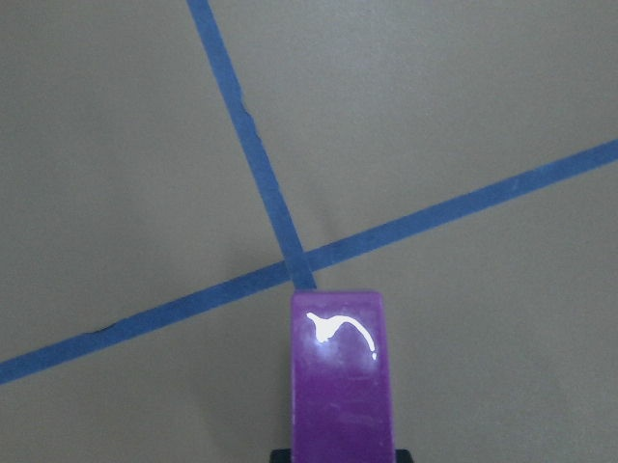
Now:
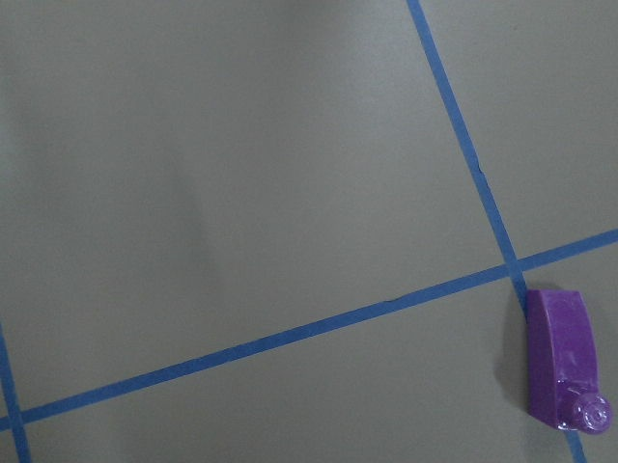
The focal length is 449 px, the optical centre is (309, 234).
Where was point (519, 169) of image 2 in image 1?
[308, 102]
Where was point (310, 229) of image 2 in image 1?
out of view
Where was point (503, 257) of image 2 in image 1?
[281, 249]
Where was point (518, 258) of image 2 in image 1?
[305, 250]
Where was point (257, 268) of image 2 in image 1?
out of view
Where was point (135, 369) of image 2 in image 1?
out of view
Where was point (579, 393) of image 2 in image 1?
out of view
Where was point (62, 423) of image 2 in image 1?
out of view
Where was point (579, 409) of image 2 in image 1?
out of view
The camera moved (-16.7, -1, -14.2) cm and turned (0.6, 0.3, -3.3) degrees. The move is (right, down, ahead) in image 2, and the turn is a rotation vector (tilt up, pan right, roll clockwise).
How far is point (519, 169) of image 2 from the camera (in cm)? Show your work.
In image 1: (308, 102)
Lens distortion: small
Corrected for the turn = (308, 102) rotated by (-0.6, -0.3, 3.3) degrees = (313, 107)
Disparity in x = 313 - 519 = -206 px
Pixels from centre = 313 - 309 = 4 px
Depth = (focal length · move right - pixels from centre · move ahead) / disparity = (449 · (-16.7) - 4 · (-14.2)) / (-206) = (-7498.3 - (-56.8)) / (-206) = -7441.5 / (-206) = 36.1 cm
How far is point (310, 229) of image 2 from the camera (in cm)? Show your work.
In image 1: out of view, so can't triangulate
Depth by eye ≈ 35.8 cm
